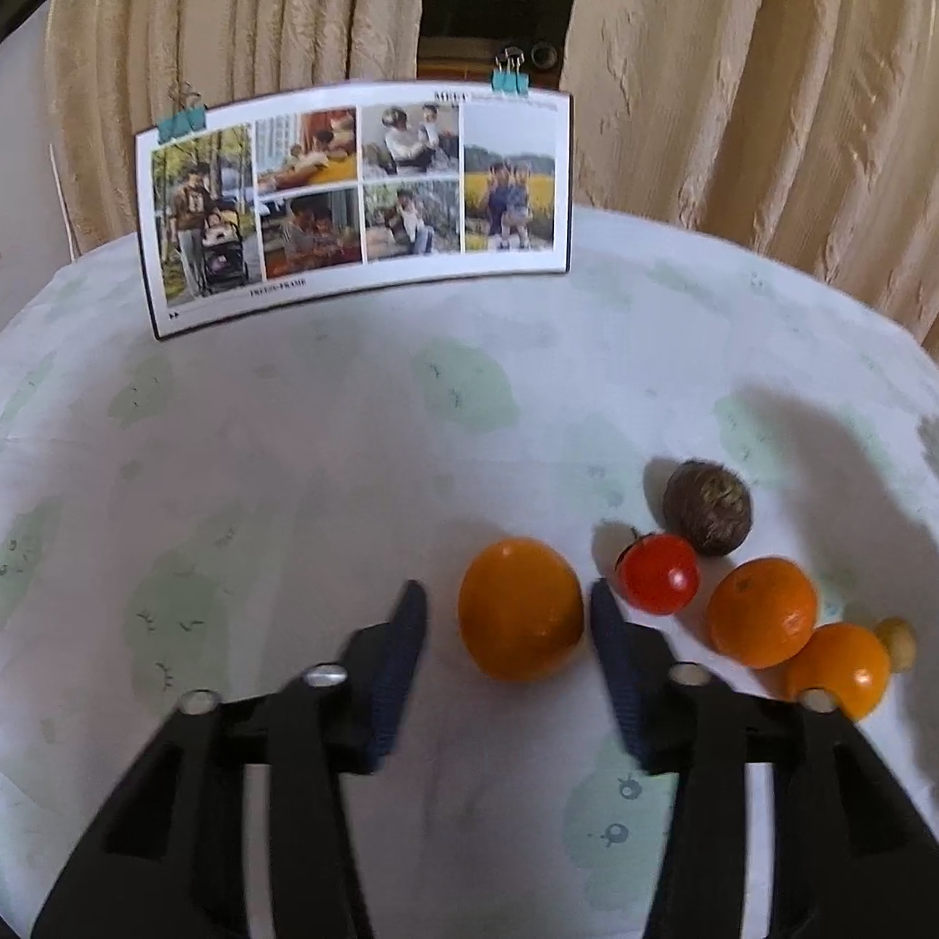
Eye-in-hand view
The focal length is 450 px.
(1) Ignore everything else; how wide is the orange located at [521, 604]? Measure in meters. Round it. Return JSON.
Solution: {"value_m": 0.03}
